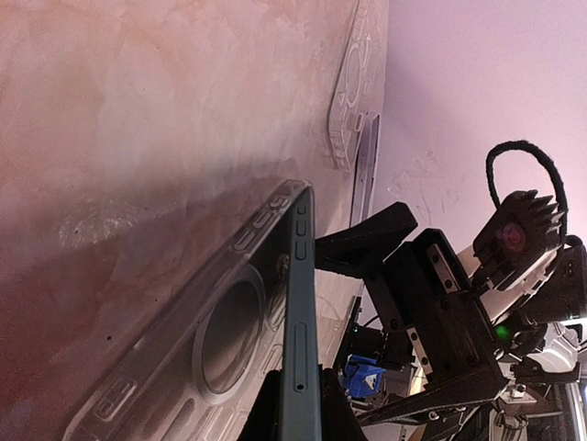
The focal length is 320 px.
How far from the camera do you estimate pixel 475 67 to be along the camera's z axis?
1.639 feet

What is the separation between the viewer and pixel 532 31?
1.374 feet

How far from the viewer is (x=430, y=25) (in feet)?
1.623

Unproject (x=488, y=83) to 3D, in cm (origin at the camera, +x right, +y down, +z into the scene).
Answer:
(36.9, -26.2, 50.3)

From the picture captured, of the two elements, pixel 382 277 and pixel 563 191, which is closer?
pixel 563 191

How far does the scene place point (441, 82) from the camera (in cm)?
53.9

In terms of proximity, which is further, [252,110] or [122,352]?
[252,110]

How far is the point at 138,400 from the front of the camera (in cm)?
6.6

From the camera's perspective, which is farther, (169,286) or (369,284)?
(369,284)

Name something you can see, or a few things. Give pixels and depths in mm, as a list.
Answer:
- case [215, 344]: 103 mm
- phone [300, 317]: 85 mm

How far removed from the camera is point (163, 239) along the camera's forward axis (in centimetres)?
7.7

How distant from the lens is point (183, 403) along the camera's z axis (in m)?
0.088

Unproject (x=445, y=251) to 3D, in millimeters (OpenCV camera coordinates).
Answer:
(104, 21, 207)

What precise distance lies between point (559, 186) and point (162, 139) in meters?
0.192

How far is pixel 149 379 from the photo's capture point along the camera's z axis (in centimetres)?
6.9

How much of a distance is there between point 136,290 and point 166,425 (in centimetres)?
4.6

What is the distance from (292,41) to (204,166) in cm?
7.6

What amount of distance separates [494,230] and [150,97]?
16.6 centimetres
